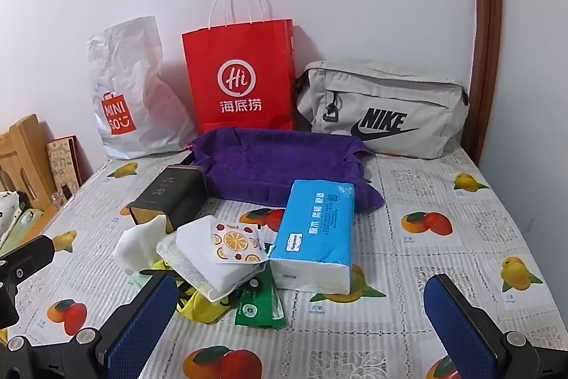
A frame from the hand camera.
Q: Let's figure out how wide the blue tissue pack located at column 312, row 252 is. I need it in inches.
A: 3.3 in.
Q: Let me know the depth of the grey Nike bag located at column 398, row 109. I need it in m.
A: 0.548 m.
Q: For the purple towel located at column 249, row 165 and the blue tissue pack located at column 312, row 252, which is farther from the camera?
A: The purple towel.
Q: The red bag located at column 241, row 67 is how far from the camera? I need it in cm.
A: 56.9 cm.
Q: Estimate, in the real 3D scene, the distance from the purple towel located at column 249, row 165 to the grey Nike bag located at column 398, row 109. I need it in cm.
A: 32.1 cm.
